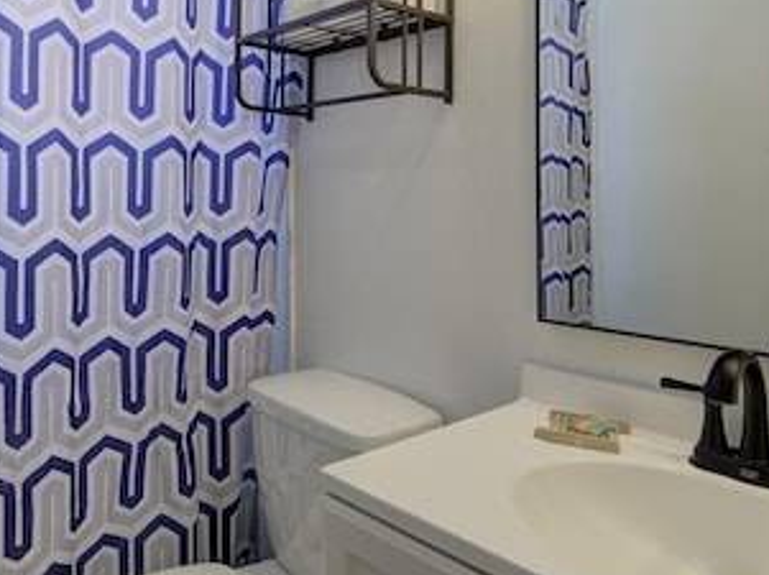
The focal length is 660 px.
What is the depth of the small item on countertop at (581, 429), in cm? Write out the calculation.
Opposite edges: (535, 428), (621, 443)
Actual span ≈ 13.0 cm
Span in pixels = √((621 - 535)² + (443 - 428)²) = 87 px
Depth = focal length · actual span / span in pixels = 660 · 13.0 / 87 = 98.6 cm
